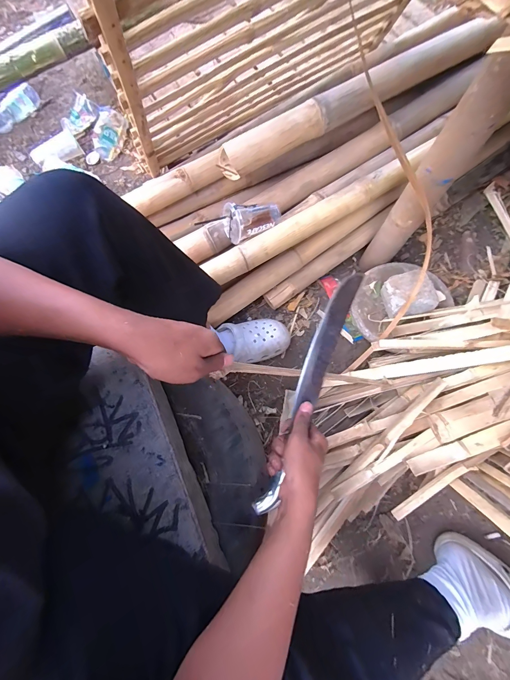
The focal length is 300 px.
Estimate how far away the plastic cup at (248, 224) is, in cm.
71.5
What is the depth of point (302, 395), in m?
0.458
